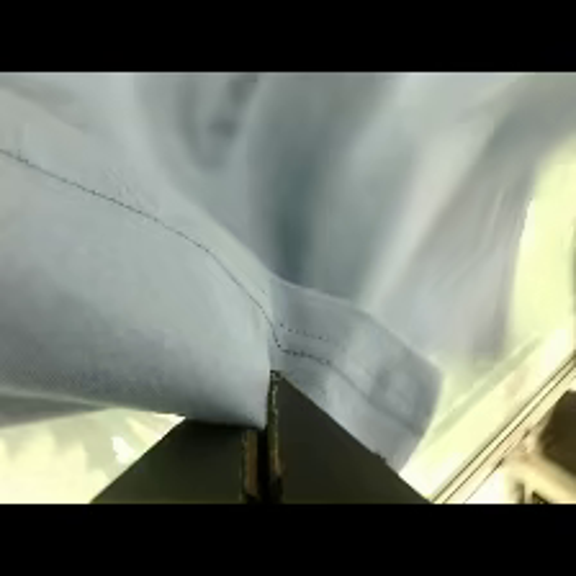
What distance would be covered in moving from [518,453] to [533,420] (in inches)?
1.51

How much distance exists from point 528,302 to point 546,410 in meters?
0.143

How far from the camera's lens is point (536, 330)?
0.585 m

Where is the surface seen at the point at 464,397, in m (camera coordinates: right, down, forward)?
(0.161, 0.082, 0.509)

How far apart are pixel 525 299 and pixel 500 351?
5.5cm

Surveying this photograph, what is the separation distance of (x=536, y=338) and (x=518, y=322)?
0.051 m

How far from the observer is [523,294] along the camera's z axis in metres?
0.544

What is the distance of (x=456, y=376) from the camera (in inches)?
19.26

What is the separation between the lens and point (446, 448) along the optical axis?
0.501m

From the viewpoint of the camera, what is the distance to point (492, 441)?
559mm

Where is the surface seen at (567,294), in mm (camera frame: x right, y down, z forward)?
(299, -4, 618)

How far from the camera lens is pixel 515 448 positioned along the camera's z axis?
59.4 cm

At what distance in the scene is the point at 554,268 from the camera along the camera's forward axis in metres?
0.581

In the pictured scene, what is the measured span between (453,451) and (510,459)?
0.378 ft

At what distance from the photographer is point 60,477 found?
0.262 m

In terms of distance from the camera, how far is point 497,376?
547 millimetres

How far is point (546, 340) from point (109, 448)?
0.480m

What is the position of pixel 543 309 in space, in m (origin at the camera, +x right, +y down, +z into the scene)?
(0.262, 0.011, 0.587)
